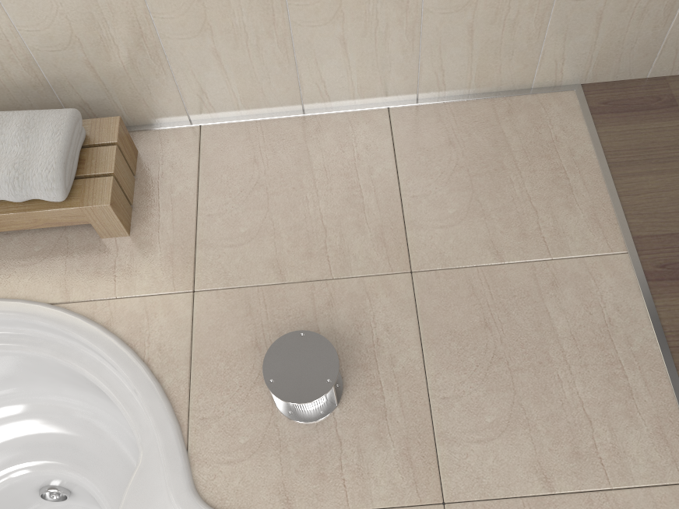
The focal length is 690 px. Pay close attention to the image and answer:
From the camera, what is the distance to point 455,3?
1.55 m

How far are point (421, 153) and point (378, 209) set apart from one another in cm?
20

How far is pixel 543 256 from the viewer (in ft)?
5.16

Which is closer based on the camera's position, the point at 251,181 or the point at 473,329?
the point at 473,329

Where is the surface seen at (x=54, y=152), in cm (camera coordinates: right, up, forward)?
(-62, 22, 150)

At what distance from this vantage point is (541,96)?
5.91 feet

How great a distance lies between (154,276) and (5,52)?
62 cm

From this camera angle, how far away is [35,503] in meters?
1.94

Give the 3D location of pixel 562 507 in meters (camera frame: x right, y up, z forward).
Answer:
(0.42, -0.48, 1.31)

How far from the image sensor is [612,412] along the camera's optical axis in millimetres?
1395

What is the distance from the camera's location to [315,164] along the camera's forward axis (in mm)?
1736

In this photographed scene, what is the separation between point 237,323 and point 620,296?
33.2 inches

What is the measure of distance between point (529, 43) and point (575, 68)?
0.17m

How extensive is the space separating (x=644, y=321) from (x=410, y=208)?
57 cm

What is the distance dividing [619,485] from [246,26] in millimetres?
1237

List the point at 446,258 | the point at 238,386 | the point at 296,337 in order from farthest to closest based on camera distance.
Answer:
1. the point at 446,258
2. the point at 238,386
3. the point at 296,337

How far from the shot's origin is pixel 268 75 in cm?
170

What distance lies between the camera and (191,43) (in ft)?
5.24

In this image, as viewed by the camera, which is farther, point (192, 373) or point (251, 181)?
point (251, 181)

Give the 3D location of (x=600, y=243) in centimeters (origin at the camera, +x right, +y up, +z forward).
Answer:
(60, 3, 158)

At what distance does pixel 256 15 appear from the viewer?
1.54 meters

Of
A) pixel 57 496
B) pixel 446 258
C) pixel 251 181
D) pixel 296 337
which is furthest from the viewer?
pixel 57 496

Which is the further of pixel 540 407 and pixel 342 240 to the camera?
pixel 342 240
